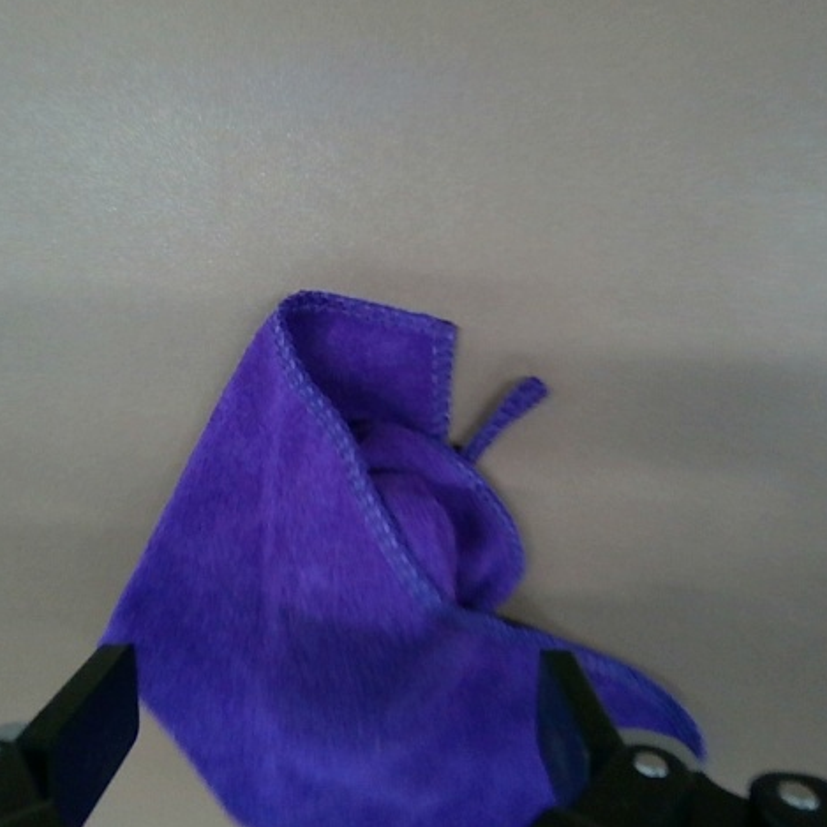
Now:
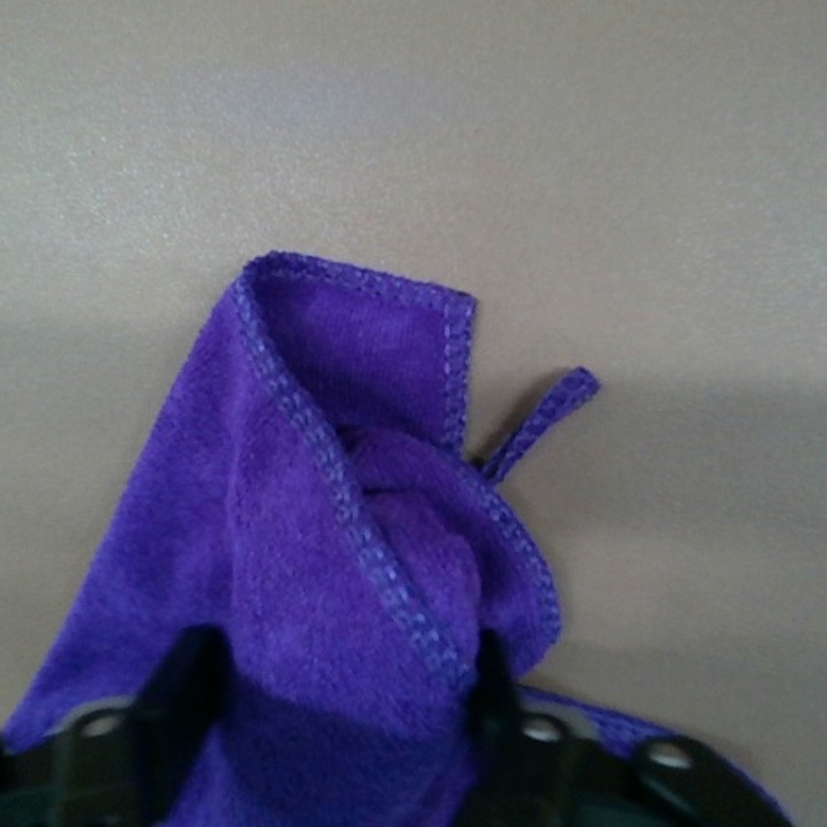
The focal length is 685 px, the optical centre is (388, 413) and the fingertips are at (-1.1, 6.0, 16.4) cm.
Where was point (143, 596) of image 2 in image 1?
[192, 544]
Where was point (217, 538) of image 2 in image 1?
[254, 503]
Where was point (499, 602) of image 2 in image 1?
[480, 548]
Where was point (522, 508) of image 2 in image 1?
[493, 479]
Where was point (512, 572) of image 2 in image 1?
[487, 526]
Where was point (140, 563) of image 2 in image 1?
[192, 520]
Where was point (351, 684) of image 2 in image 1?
[360, 607]
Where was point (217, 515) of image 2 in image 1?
[253, 486]
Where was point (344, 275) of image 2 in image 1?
[356, 308]
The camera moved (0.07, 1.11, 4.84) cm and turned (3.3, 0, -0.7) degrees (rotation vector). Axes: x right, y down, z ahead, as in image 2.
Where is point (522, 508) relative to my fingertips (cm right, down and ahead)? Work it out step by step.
Match in image 1: (493, 479)
Lens distortion: small
With the camera's turn undone = (493, 479) rotated by (-3.3, 0, 0.7) degrees = (493, 520)
Parallax in x = 493 - 522 = -29 px
Pixels from centre = 493 - 388 = 105 px
Depth = (focal length * move right - pixels from centre * move ahead) / parallax = (685 * 0.07 - 105 * 4.84) / (-29) = (47.95 - 508.2) / (-29) = -460.25 / (-29) = 15.9 cm
Right of the camera = (x - centre x) * depth / focal length = (522 - 388) * 15.9 / 685 = 3.1 cm
Down from the camera = (y - centre y) * depth / focal length = (508 - 413) * 15.9 / 685 = 2.2 cm
From the fingertips = (right, down, depth) - fingertips = (3.1, 2.2, 15.9) - (-1.1, 6.0, 16.4) = (4.2, -3.8, -0.5) cm
Between the fingers? no
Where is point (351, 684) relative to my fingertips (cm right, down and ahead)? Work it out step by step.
Match in image 1: (360, 607)
Lens distortion: small
With the camera's turn undone = (360, 607) rotated by (-3.3, 0, 0.7) degrees = (357, 650)
Parallax in y = 650 - 684 = -34 px
Pixels from centre = 650 - 413 = 237 px
Depth = (focal length * move down - pixels from centre * move ahead) / parallax = (685 * 1.11 - 237 * 4.84) / (-34) = (760.35 - 1147.08) / (-34) = -386.73 / (-34) = 11.4 cm
Right of the camera = (x - centre x) * depth / focal length = (351 - 388) * 11.4 / 685 = -0.6 cm
Down from the camera = (y - centre y) * depth / focal length = (684 - 413) * 11.4 / 685 = 4.5 cm
From the fingertips = (right, down, depth) - fingertips = (-0.6, 4.5, 11.4) - (-1.1, 6.0, 16.4) = (0.5, -1.5, -5.0) cm
Between the fingers? no
